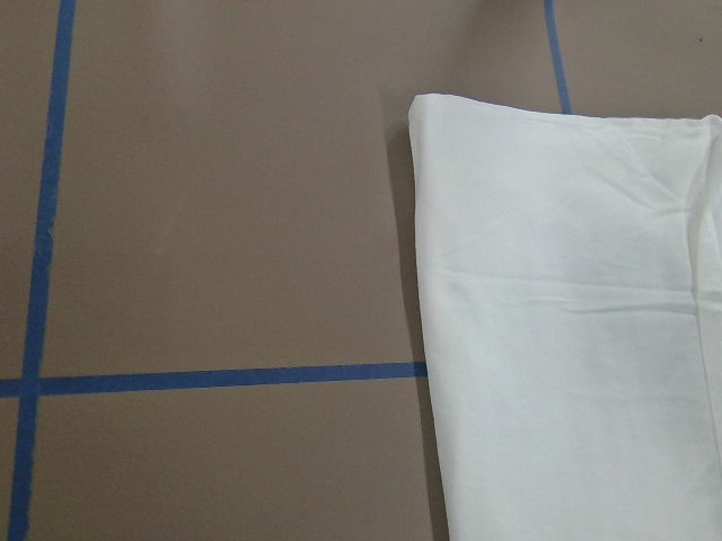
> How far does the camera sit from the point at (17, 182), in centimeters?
31.8 centimeters.
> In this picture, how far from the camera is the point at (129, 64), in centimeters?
35.8 centimeters.
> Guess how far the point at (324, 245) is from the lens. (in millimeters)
363 millimeters.
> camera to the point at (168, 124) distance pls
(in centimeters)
35.5 centimeters.
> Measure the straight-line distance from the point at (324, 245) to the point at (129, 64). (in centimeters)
18.1 centimeters.
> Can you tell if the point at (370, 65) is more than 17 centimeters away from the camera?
Yes.
